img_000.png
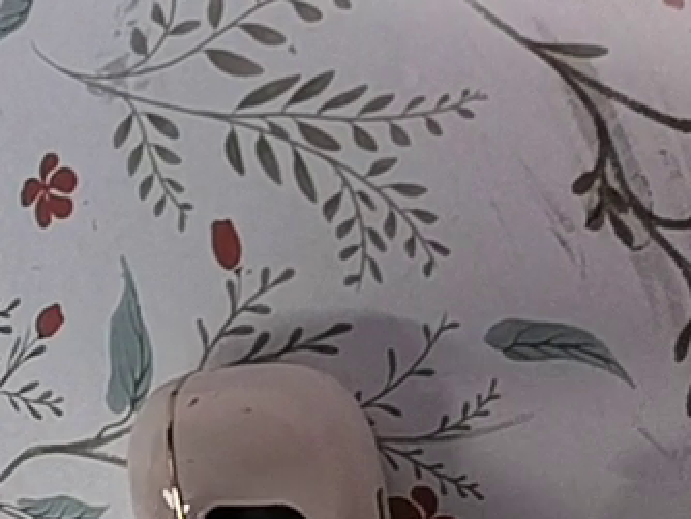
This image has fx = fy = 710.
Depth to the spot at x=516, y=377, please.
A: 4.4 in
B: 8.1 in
A
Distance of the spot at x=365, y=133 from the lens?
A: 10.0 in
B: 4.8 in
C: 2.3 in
B
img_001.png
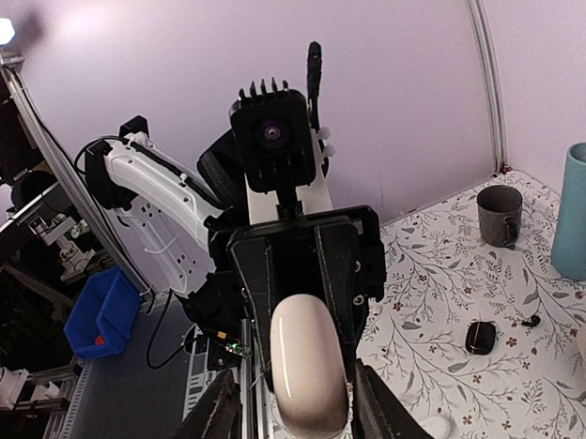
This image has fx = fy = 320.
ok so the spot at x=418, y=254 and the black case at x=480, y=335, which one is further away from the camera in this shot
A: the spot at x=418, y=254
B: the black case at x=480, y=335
A
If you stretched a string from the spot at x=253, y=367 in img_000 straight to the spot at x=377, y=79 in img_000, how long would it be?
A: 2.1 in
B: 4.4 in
A
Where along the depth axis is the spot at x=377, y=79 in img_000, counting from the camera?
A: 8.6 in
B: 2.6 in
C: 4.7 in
C
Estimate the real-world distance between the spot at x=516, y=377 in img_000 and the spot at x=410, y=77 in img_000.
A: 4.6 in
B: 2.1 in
B
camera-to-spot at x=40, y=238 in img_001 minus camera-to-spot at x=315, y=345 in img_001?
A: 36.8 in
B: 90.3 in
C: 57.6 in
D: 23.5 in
D
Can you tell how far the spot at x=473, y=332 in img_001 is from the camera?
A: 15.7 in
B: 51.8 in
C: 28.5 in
A
